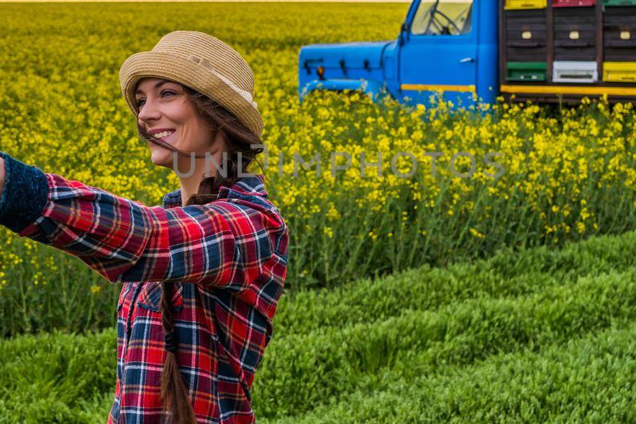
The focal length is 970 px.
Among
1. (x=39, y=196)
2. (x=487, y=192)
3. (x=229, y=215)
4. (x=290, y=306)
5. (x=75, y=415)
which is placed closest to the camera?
(x=39, y=196)

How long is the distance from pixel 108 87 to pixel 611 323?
9.89 m

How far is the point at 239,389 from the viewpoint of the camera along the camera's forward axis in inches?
77.3

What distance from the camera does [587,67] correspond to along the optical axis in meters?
9.38

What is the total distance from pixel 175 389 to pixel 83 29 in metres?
30.0

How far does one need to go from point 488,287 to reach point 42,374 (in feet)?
9.62

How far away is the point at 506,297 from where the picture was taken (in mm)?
6192

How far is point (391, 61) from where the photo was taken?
10765 millimetres

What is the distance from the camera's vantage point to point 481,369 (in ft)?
16.4

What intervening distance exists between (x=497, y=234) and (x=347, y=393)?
2.93 m

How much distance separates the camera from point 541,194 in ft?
25.7

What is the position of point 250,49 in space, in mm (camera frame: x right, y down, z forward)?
(-1719, -4167, 24664)

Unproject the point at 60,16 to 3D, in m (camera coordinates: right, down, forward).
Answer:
(-10.28, -7.82, 38.53)

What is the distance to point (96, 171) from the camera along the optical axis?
26.9 feet

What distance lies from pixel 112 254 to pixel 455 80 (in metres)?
9.06

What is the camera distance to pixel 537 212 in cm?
779

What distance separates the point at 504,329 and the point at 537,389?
957 millimetres

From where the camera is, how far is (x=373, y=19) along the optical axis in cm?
3793

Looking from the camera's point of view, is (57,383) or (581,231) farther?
(581,231)

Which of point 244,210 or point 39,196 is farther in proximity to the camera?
point 244,210

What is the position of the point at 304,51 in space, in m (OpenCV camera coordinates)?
(-0.17, -2.01, 12.06)

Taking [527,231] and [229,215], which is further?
[527,231]

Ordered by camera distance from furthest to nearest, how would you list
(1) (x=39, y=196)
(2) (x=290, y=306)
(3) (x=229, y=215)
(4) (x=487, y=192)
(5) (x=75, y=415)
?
1. (4) (x=487, y=192)
2. (2) (x=290, y=306)
3. (5) (x=75, y=415)
4. (3) (x=229, y=215)
5. (1) (x=39, y=196)
